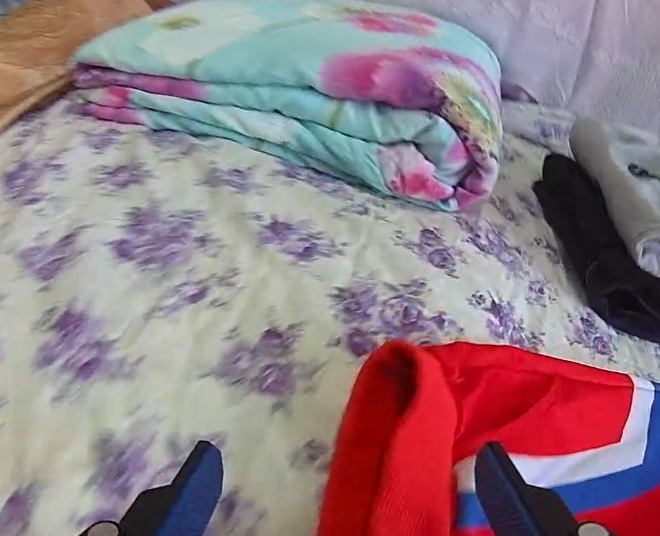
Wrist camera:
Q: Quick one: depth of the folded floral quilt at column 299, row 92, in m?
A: 0.351 m
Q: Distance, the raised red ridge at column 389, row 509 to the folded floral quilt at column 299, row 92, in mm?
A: 327 mm
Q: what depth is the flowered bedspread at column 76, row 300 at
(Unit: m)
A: 0.209 m
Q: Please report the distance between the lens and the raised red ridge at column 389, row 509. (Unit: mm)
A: 138 mm
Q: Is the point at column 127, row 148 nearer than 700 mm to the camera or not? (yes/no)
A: yes
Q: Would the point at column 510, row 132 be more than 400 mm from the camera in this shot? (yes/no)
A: yes
